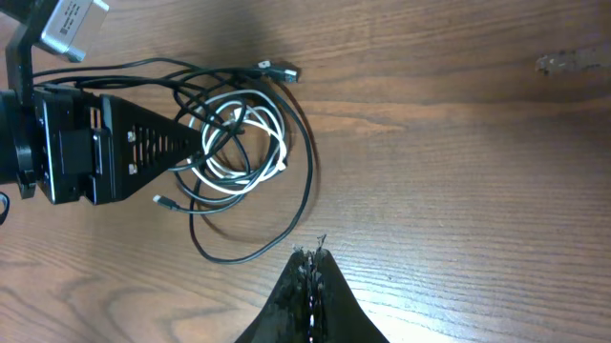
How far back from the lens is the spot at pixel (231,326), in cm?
32 centimeters.
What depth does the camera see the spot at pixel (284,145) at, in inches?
12 inches.
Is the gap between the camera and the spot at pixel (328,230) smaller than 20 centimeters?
No.
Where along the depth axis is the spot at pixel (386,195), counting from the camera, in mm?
271 millimeters.
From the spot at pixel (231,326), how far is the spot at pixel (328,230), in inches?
6 inches.
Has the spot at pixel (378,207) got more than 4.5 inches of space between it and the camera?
Yes.
